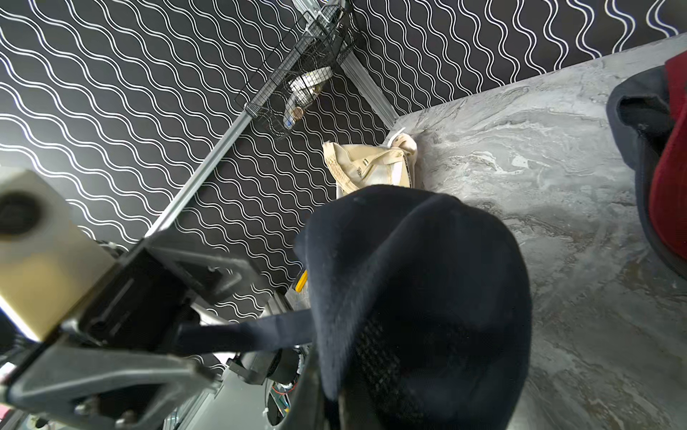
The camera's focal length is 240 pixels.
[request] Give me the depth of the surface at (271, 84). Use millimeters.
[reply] 711 millimeters
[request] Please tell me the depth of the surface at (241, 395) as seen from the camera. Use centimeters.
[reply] 62.5 centimeters
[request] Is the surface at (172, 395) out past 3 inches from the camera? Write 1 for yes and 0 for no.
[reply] 1
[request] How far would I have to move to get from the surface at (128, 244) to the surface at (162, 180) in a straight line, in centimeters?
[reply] 17.3 centimeters
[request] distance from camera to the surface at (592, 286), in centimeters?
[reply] 27.4 centimeters
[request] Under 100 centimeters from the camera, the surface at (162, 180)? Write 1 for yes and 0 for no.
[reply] 1
